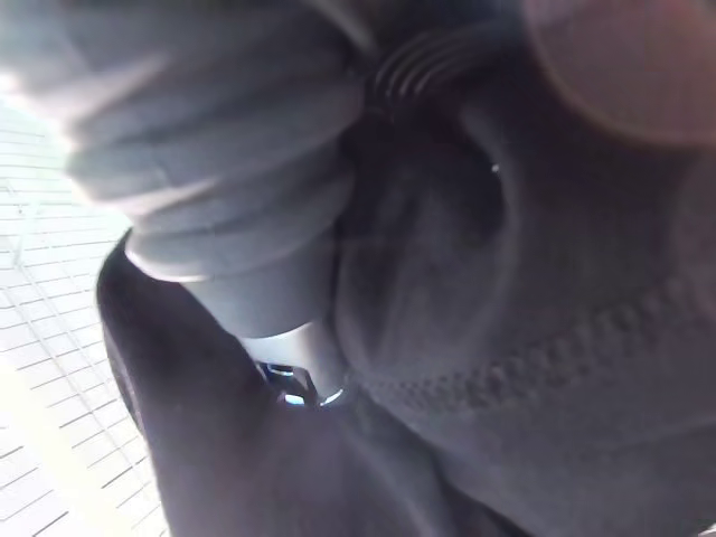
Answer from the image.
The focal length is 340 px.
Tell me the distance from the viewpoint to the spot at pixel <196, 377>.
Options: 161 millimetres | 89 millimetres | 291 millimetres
89 millimetres
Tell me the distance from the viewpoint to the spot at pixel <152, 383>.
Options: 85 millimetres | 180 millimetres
85 millimetres
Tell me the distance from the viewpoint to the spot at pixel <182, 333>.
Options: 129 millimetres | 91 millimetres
91 millimetres
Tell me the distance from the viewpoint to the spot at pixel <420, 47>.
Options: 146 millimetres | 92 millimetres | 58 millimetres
58 millimetres
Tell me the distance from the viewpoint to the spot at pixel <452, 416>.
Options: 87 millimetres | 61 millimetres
61 millimetres
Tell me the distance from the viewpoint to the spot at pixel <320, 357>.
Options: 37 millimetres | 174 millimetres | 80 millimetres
80 millimetres
